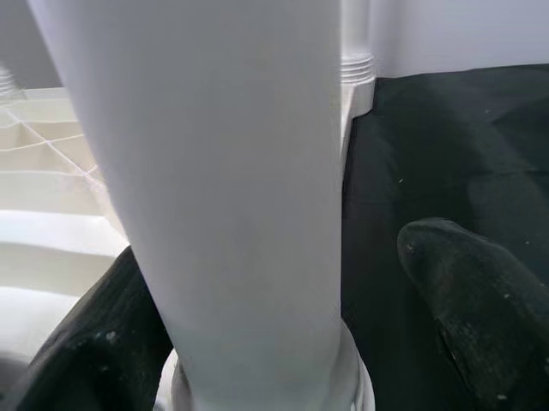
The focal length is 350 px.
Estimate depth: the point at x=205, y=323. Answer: The camera is 6 centimeters from the point at x=205, y=323.
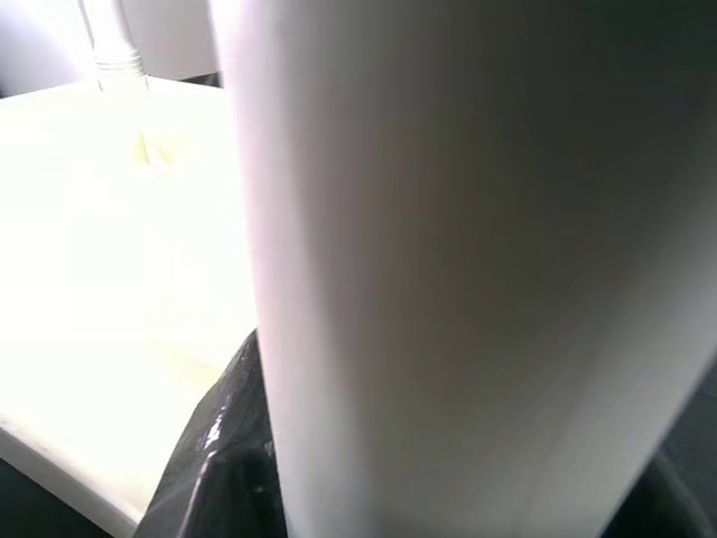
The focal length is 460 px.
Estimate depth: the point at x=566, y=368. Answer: The camera is 5 centimeters from the point at x=566, y=368.
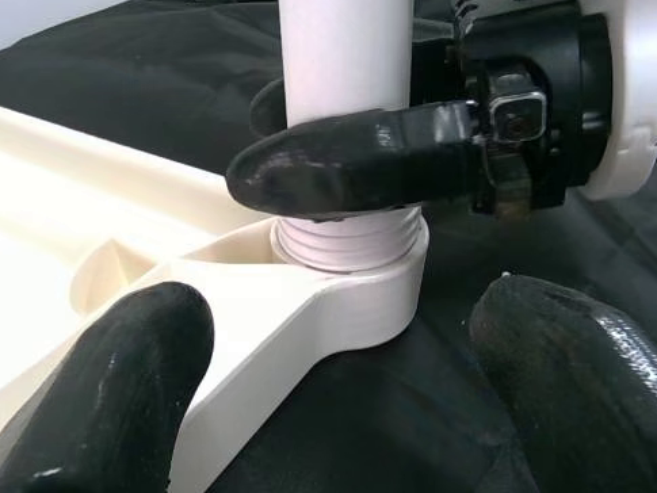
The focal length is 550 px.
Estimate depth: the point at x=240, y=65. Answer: The camera is 38 centimeters from the point at x=240, y=65.
